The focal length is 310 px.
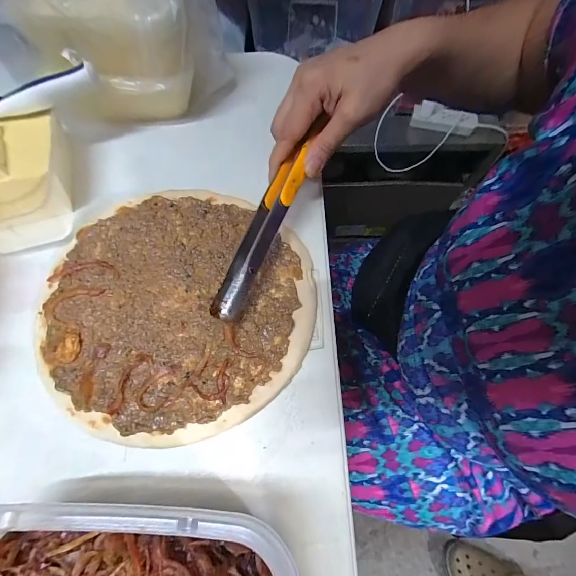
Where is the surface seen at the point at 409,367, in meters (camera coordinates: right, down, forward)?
(0.137, 0.090, 0.346)

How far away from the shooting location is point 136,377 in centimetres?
23.4

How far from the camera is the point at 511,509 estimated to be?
33.8 centimetres

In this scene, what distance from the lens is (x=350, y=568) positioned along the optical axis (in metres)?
0.192

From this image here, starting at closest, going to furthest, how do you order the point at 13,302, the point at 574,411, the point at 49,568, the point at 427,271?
the point at 49,568
the point at 574,411
the point at 13,302
the point at 427,271

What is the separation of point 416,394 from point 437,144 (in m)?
0.570

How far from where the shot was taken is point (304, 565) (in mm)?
192

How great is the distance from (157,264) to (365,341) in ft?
0.932

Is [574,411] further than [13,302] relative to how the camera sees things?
No

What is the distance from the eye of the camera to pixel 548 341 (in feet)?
0.670

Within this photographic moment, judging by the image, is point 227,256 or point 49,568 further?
point 227,256

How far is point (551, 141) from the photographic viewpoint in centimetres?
20.5

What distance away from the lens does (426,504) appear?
350 millimetres

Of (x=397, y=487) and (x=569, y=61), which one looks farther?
(x=397, y=487)

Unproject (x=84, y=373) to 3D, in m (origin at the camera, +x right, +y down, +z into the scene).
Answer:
(-0.161, 0.068, 0.235)

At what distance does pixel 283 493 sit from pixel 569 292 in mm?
223

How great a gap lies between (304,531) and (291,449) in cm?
5.0

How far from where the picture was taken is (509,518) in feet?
1.110

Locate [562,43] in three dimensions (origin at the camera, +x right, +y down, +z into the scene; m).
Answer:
(0.183, -0.163, 0.216)

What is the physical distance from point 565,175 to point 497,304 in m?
0.091

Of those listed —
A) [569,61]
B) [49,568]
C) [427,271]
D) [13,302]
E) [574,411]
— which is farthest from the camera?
[427,271]

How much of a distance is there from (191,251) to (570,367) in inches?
11.61

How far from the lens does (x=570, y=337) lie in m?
0.192
